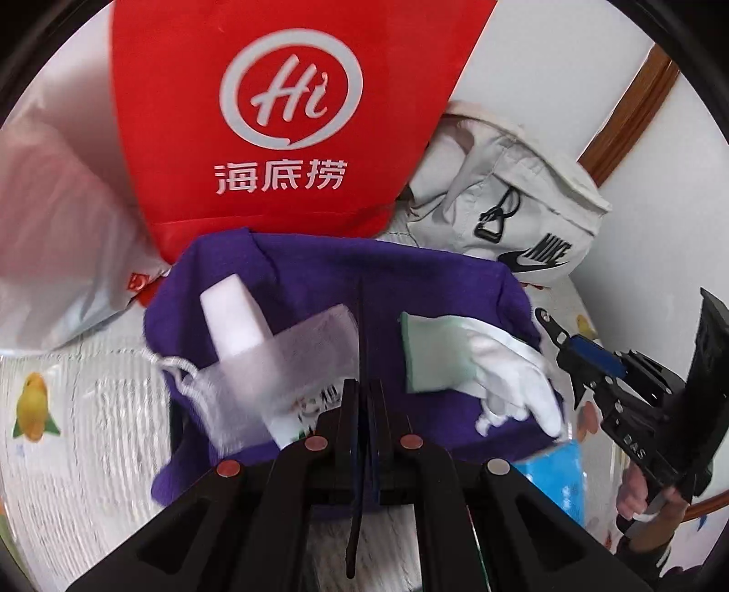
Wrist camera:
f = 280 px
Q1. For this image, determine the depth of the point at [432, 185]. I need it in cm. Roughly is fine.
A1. 25

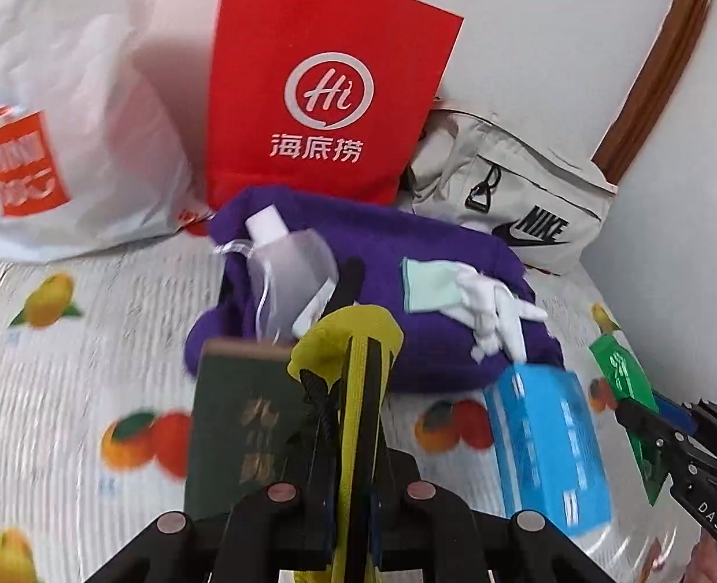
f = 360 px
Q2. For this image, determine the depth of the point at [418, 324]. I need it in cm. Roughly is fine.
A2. 34

